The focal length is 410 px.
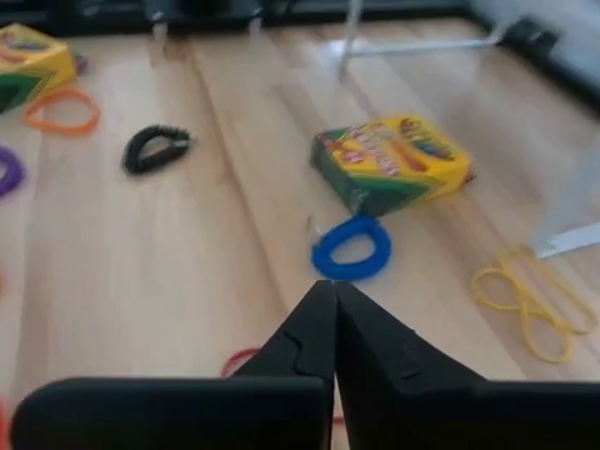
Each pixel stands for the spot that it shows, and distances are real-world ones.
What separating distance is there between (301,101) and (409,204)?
157 millimetres

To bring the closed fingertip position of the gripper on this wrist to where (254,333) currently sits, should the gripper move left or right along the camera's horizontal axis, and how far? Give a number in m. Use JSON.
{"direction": "left", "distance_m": 0.036}

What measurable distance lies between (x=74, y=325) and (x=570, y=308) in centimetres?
29.2

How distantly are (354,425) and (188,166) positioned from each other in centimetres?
26.2

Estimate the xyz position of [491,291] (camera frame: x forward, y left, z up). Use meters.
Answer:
(0.254, -0.121, -0.042)

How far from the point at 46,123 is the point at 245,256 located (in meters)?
0.208

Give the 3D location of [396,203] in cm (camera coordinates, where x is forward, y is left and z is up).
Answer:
(28.8, -6.9, 1.6)

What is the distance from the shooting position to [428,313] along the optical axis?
0.786 feet

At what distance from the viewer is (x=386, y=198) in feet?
0.920

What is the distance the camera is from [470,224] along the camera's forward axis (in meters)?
0.294

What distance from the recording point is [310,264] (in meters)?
0.256

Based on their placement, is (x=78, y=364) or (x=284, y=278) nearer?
(x=78, y=364)

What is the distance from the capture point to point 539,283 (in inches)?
10.34

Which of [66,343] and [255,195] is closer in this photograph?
[66,343]

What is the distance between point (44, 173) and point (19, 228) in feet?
0.176

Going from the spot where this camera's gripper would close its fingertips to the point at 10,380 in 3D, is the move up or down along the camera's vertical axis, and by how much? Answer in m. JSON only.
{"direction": "down", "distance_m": 0.056}

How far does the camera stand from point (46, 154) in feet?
0.997

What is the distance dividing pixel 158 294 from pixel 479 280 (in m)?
0.199

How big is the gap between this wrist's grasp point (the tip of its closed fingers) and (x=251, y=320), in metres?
0.128

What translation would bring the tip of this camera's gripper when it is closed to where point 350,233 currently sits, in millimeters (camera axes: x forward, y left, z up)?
(159, -23, 14)

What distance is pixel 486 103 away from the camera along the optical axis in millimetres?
420

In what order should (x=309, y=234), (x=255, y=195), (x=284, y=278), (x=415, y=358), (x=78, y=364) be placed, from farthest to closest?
1. (x=255, y=195)
2. (x=309, y=234)
3. (x=284, y=278)
4. (x=78, y=364)
5. (x=415, y=358)

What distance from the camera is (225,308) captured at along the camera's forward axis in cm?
23.0

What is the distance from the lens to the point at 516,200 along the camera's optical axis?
317mm

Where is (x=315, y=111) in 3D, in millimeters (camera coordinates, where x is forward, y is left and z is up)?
(377, -15, 105)

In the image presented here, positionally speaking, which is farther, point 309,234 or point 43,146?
point 43,146

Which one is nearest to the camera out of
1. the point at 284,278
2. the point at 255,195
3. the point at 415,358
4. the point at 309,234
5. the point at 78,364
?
the point at 415,358
